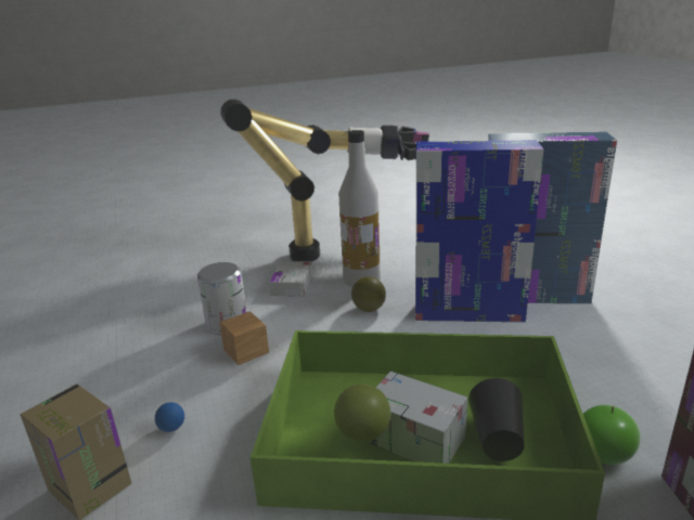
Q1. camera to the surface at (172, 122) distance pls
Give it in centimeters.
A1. 262.7 cm.

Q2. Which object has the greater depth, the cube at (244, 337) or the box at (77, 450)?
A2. The cube.

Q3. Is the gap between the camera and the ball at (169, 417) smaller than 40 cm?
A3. Nope.

